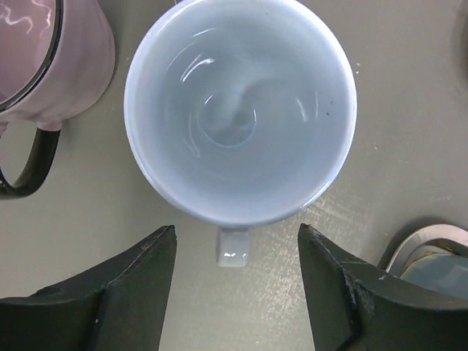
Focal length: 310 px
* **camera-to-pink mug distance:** 11cm
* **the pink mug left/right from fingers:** 7cm to the left
